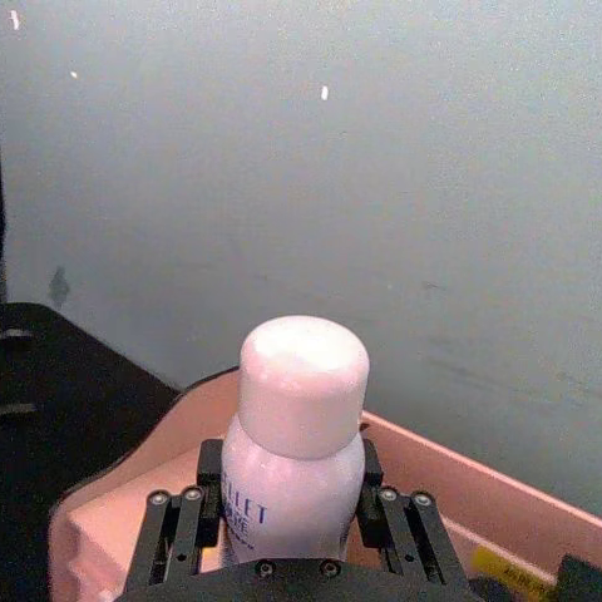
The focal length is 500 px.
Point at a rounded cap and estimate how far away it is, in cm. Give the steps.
Location: (305, 366)
Endpoints: (301, 458), (305, 316)
Apparent size = sqrt((305 - 301)**2 + (458 - 316)**2) = 142 px
Physical size ~ 3.6 cm
Distance = focal length * physical size / apparent size = 500 * 3.6 / 142 = 12.7 cm
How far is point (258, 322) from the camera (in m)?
0.52
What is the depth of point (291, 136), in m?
0.46
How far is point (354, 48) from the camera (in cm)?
39.9
